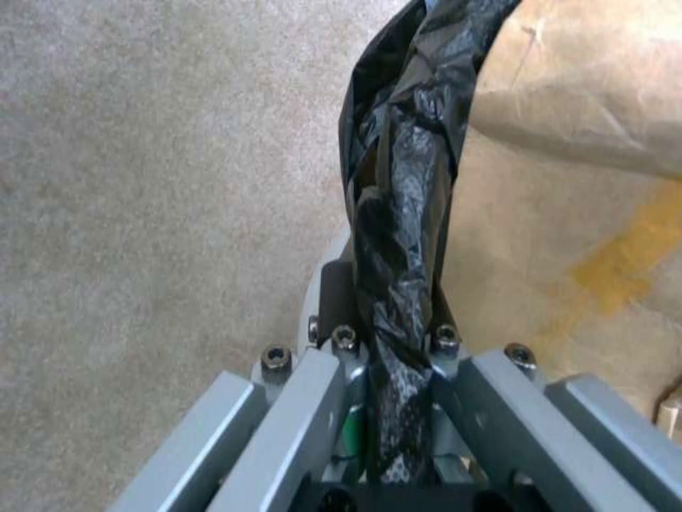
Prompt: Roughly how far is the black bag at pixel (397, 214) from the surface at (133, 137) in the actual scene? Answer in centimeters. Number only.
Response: 31.6

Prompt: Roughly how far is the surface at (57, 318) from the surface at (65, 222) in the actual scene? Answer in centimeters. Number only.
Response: 5.9

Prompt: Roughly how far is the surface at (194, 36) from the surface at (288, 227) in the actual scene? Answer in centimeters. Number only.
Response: 18.3

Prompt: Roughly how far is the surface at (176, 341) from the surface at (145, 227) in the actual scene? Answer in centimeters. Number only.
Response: 8.3

